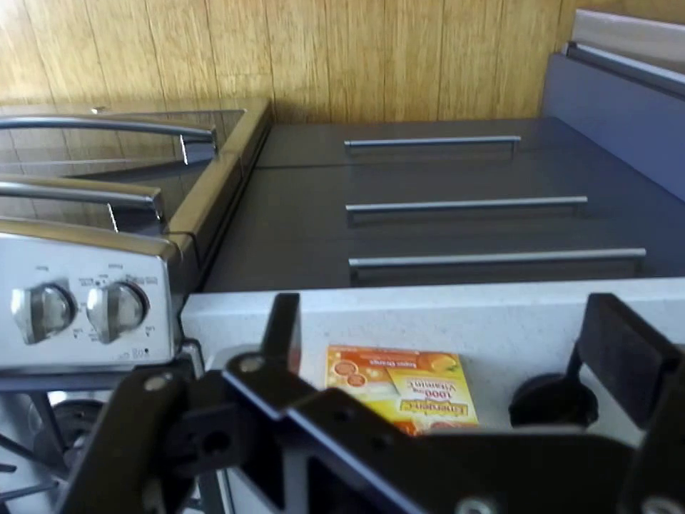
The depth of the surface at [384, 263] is 0.584 m.
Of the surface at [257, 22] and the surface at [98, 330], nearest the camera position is the surface at [98, 330].
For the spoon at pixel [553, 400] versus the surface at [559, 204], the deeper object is the surface at [559, 204].
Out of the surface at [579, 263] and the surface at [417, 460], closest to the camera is the surface at [417, 460].
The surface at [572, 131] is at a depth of 1.119 m.
